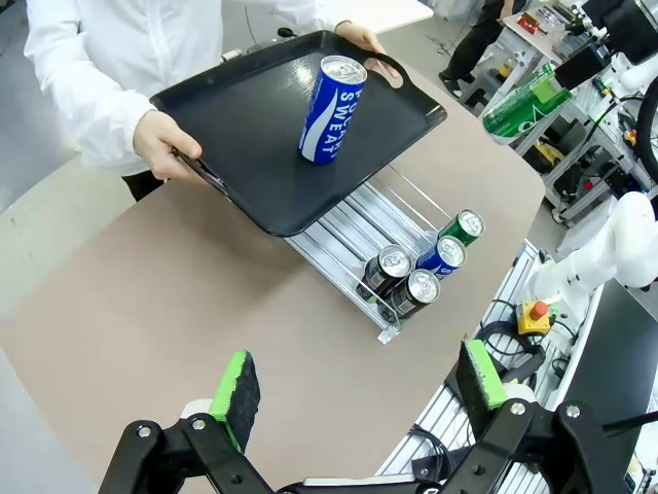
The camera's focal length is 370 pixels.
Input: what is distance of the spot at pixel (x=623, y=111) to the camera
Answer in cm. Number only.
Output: 150.2
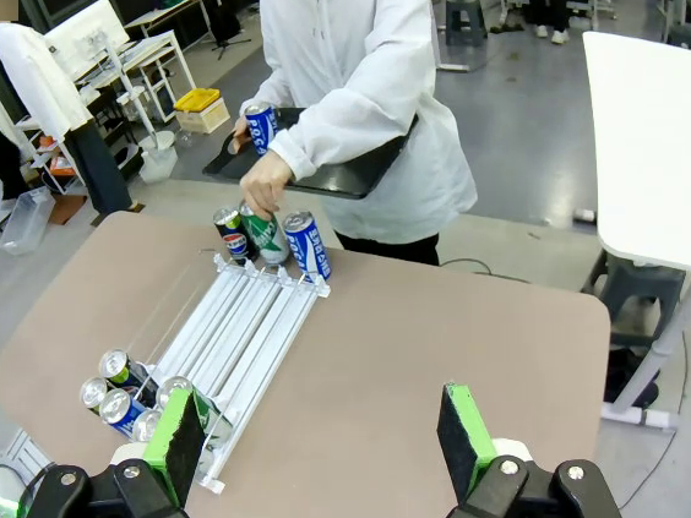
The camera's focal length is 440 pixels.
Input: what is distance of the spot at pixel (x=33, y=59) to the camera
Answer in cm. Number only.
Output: 164.7
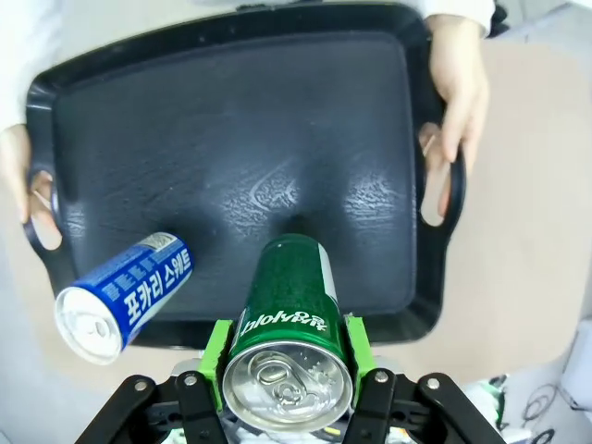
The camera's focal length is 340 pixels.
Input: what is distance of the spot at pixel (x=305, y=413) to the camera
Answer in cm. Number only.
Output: 11.9
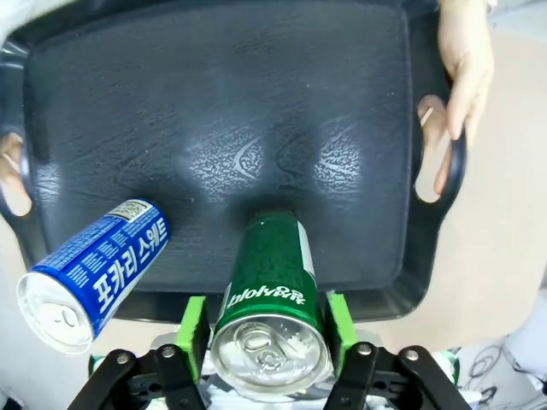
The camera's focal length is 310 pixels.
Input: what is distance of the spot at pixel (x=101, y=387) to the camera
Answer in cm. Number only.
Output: 7.9
